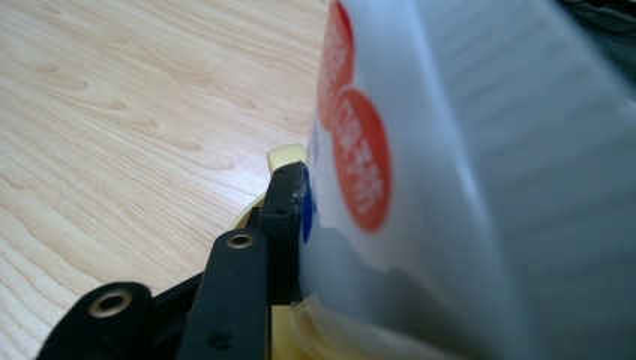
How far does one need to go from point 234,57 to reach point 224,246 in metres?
0.275

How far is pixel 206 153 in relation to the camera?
25.0cm

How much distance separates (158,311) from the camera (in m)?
0.067

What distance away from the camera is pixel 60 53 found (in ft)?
1.021

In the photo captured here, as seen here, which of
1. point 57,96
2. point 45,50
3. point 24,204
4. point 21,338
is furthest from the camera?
point 45,50

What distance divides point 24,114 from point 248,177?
0.203 m

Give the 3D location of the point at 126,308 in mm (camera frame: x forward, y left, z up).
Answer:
(60, 36, -24)

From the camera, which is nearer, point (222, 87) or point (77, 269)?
point (77, 269)

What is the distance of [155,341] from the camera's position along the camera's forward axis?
2.49 inches

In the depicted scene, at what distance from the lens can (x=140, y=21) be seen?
13.32 inches

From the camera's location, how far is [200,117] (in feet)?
0.884

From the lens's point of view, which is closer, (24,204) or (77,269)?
(77,269)

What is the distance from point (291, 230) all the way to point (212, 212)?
155mm

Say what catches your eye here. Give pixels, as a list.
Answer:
- white tube (450, 188)

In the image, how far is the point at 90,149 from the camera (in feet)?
0.827

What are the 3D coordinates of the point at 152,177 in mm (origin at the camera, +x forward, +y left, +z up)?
(239, 121, 1)

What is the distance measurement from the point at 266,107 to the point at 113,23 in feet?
0.678

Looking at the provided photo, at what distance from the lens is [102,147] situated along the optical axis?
25.3 centimetres
